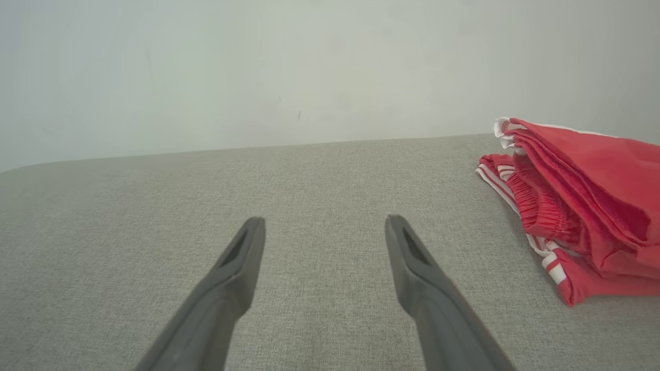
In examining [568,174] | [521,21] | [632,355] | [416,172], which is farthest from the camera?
[521,21]

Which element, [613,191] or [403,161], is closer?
[613,191]

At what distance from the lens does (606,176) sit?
196mm

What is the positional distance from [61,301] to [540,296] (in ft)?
1.193

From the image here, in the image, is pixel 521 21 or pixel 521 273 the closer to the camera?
pixel 521 273

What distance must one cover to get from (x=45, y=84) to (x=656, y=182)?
0.949 meters

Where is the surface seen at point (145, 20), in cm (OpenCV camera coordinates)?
(-33.0, -29.5, 56.2)

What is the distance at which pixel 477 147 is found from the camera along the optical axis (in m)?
0.400

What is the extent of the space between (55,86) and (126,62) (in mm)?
183

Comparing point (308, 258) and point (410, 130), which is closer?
point (308, 258)

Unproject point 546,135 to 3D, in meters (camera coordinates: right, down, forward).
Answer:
(0.171, -0.040, 0.237)

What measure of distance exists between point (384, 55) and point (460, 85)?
5.94 inches

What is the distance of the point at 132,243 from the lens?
0.913 feet

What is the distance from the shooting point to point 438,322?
7.0 cm

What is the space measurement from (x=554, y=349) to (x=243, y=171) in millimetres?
355

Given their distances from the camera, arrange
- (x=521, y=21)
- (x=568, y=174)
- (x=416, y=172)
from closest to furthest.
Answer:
(x=568, y=174) < (x=416, y=172) < (x=521, y=21)

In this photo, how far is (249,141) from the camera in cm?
65.5

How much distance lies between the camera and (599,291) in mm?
181

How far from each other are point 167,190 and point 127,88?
39.4 centimetres

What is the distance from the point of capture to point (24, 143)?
704 mm

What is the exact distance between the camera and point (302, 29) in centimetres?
54.8

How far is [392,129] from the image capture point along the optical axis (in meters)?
0.615

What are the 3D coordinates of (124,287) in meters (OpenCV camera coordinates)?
(-0.167, 0.082, 0.235)
